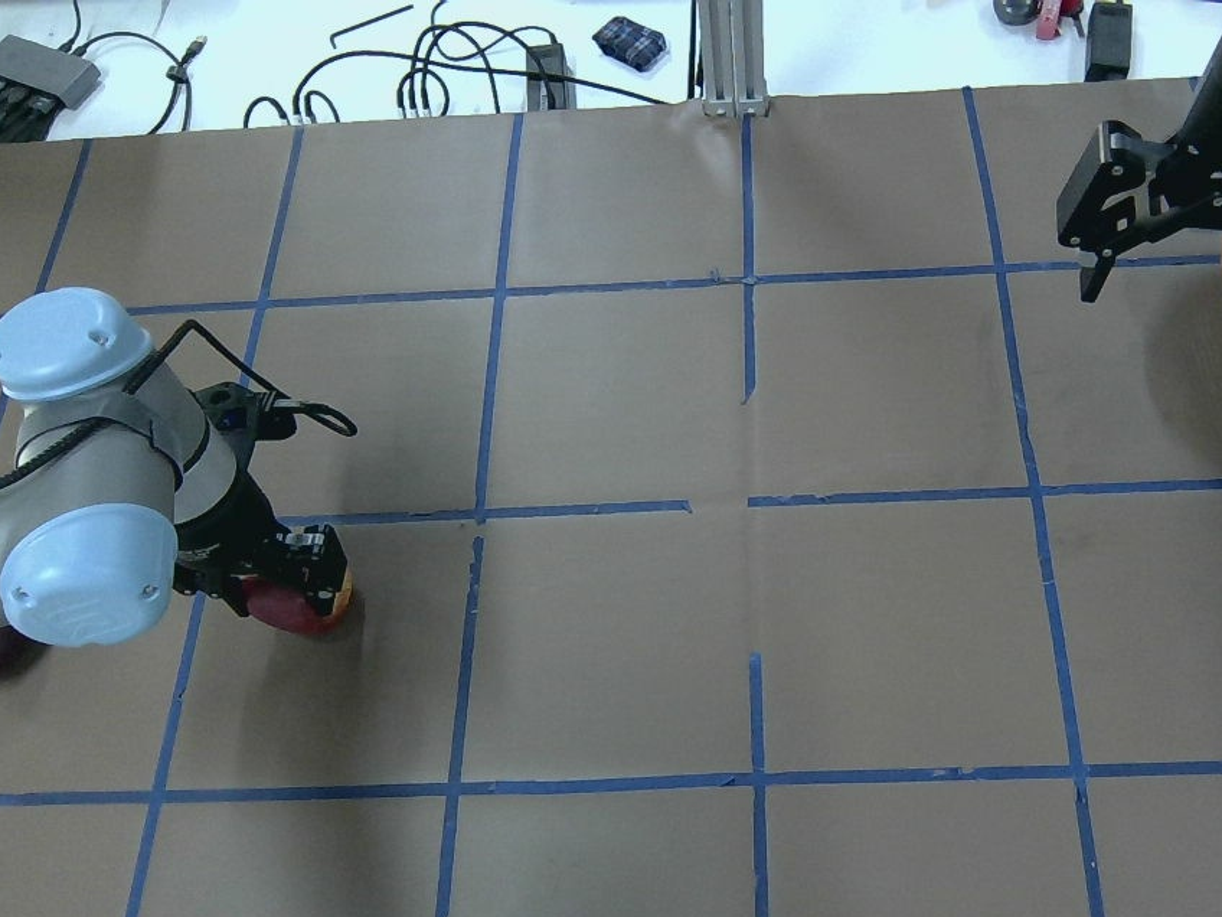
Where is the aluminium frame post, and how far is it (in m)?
(734, 58), 0.999 m
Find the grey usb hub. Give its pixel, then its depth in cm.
(15, 92), 122.7 cm
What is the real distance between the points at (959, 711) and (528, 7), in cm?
103.2
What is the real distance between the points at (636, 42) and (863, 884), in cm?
98.2
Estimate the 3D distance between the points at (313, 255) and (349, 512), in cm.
30.6
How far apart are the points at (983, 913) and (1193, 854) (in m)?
0.16
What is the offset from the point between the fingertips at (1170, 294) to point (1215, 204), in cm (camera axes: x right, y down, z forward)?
-1.8, -2.3, -8.7
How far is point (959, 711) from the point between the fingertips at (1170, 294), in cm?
37.3
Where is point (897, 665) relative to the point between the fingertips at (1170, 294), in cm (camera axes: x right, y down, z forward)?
-10.7, 24.2, 26.3
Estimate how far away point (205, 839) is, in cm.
79.3
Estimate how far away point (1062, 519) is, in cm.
86.2
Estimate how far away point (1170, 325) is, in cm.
93.7
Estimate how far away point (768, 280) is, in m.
0.98
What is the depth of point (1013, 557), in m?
0.85
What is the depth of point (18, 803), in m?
0.81
